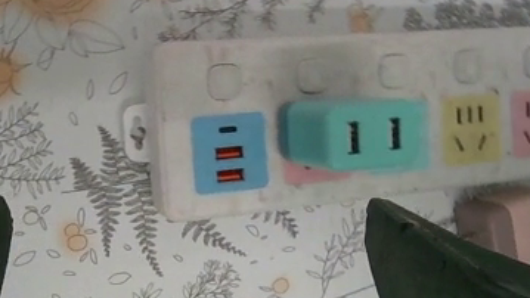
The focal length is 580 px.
If the photo is trimmed a little at a time from the top, which of the teal plug at 352,136 or the pink loose plug at 504,224 gets cut off first?
A: the teal plug
B: the pink loose plug
-> A
Would a robot be mistaken if it reported that the teal plug at 352,136 appears left of the pink loose plug at 504,224 in the camera image?
A: no
B: yes
-> A
If this photo were printed and then turned round through a full circle, which side would the teal plug at 352,136 be on, left or right?
A: right
B: left
-> A
